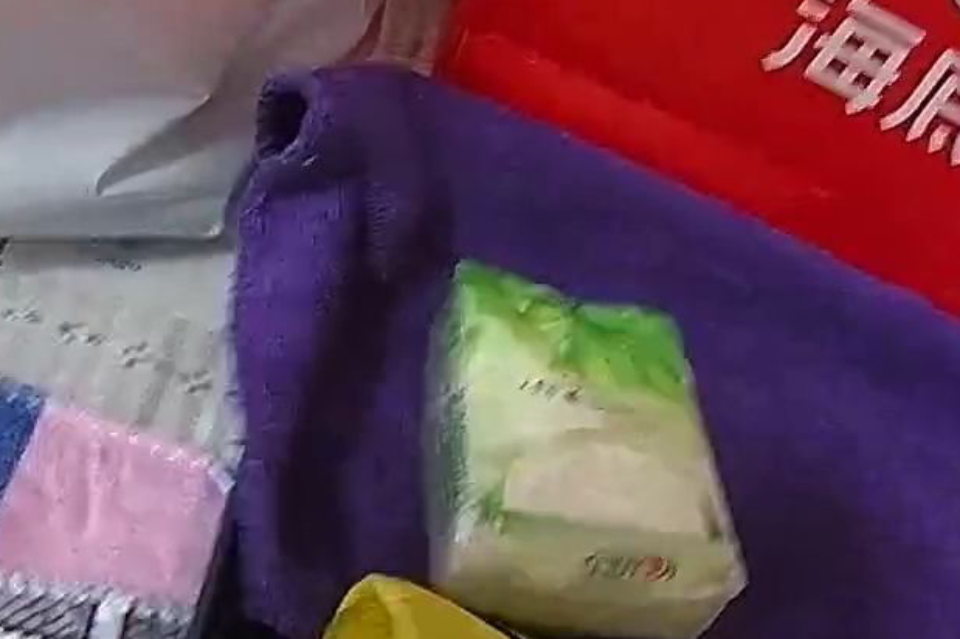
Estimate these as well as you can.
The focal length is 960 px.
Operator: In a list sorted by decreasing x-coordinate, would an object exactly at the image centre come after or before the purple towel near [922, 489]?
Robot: After
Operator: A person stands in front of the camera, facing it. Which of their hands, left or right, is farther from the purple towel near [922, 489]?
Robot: Right
